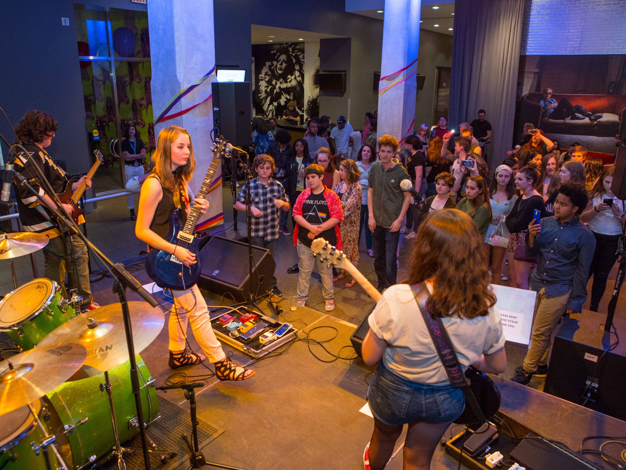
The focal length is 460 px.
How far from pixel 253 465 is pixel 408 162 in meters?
5.01

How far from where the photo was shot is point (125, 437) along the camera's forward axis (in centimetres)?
259

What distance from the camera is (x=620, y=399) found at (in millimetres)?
3044

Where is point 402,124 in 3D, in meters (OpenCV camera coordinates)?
(1.63, -2.02, 8.39)

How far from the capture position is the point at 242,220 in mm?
7323

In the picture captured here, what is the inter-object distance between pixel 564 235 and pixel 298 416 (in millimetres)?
2284

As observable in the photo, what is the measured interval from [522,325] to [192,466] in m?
2.46

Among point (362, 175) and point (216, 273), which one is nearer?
point (216, 273)

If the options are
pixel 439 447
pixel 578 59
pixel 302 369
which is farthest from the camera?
pixel 578 59

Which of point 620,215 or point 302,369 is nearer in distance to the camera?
point 302,369

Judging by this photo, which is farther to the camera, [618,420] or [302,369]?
[302,369]

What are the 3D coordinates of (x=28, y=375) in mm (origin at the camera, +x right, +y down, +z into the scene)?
(-1113, 549, 1766)

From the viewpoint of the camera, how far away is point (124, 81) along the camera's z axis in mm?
8960

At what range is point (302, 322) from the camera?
429cm

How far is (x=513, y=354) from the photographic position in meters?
3.95

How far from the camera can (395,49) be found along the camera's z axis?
825 cm

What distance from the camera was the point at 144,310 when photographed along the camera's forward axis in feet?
7.63

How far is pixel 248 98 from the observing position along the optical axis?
842 cm

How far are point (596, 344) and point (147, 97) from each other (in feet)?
29.6

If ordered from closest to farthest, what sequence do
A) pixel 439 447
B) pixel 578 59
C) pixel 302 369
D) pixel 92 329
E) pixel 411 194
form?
pixel 92 329 < pixel 439 447 < pixel 302 369 < pixel 411 194 < pixel 578 59

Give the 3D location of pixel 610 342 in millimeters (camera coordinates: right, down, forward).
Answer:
(2010, 723, 3124)

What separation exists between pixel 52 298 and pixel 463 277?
239 centimetres

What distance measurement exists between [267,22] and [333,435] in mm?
9951
